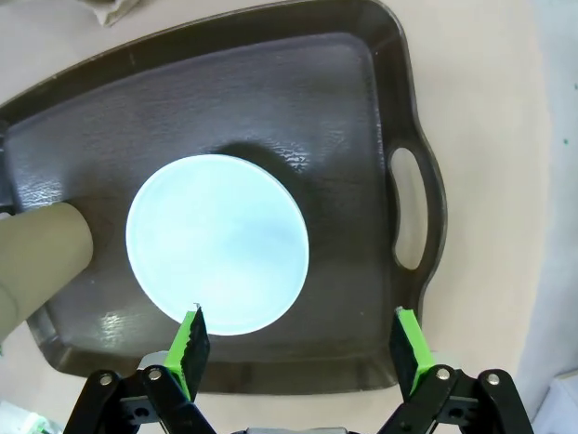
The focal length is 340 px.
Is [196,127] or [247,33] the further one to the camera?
[196,127]

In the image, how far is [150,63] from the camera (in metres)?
0.213

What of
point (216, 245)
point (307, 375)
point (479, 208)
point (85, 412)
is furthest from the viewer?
point (307, 375)

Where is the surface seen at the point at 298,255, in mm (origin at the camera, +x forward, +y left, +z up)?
(187, -5, -21)

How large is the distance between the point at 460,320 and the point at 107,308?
322mm

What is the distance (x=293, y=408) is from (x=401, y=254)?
189 millimetres

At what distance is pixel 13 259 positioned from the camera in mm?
165

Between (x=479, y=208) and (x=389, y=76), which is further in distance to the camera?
(x=479, y=208)

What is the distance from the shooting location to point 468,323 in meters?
0.255

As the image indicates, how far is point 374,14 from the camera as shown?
0.588ft

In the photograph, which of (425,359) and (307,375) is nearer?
(425,359)

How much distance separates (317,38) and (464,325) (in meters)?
0.258

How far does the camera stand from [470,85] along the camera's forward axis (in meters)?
0.204

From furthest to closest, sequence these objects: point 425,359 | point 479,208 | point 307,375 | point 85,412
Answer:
point 307,375 > point 479,208 > point 425,359 > point 85,412

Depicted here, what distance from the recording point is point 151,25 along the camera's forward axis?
21.4 cm

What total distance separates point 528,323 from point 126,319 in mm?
380

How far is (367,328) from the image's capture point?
0.261 meters

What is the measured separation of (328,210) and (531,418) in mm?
2215

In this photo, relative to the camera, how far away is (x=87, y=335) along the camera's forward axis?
298mm

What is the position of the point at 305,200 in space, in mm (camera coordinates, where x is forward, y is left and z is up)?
(238, -11, 12)

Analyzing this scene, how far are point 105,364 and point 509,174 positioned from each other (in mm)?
414

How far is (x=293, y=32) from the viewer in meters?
0.202

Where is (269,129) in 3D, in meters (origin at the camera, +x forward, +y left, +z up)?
(0.226, 0.013, 0.060)
